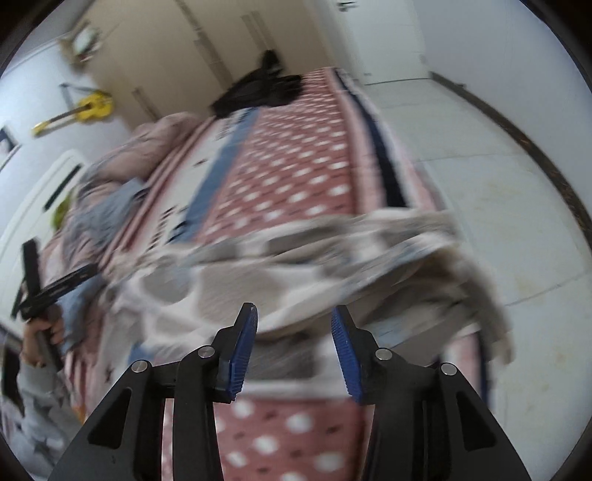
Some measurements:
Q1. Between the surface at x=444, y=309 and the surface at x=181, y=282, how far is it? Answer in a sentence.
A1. The direct distance between the surface at x=181, y=282 and the surface at x=444, y=309 works out to 31.2 centimeters.

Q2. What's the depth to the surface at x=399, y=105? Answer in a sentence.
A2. The distance between the lens and the surface at x=399, y=105 is 137.0 centimeters.

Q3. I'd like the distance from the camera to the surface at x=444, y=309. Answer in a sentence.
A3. The distance between the lens and the surface at x=444, y=309 is 14.9 centimeters.

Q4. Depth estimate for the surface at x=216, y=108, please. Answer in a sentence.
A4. Measured from the camera, the surface at x=216, y=108 is 94.6 centimeters away.

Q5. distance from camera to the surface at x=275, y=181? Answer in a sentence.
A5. The camera sees the surface at x=275, y=181 at a depth of 36.9 centimeters.

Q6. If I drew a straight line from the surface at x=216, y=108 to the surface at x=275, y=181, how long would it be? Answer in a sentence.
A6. The direct distance between the surface at x=216, y=108 and the surface at x=275, y=181 works out to 90.9 centimeters.

